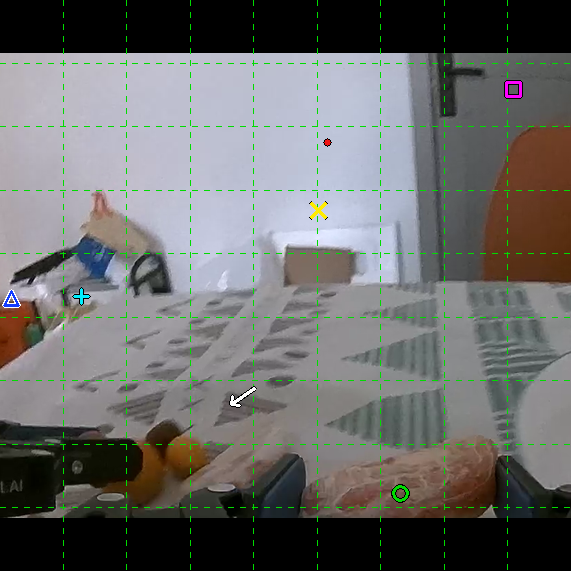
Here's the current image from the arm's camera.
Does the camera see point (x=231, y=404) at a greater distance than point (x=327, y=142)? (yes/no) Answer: No.
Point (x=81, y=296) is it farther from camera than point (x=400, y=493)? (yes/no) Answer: Yes.
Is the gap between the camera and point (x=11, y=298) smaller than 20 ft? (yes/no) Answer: Yes.
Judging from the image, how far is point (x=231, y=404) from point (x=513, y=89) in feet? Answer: 4.9
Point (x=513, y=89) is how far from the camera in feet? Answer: 4.7
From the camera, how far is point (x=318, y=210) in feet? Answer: 5.9
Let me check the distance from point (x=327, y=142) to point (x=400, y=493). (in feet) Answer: 5.5
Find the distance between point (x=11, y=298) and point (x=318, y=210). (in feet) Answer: 5.6
